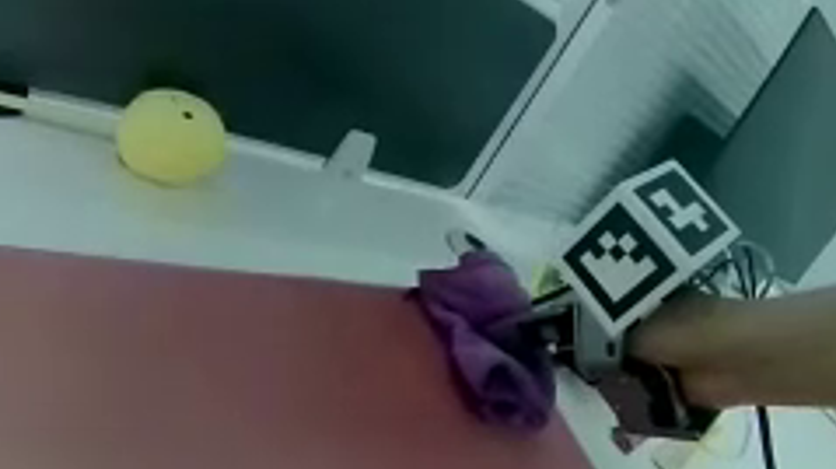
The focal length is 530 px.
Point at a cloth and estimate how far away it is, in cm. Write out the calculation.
Position in the image: (491, 341)
Opposite edges: (456, 264), (532, 429)
Apparent size = √((532 - 456)² + (429 - 264)²) = 182 px
Actual size ≈ 14.6 cm
Depth = focal length · actual size / apparent size = 530 · 14.6 / 182 = 42.5 cm
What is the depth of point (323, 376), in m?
0.334
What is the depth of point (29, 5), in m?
0.338
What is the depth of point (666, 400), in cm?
31.3
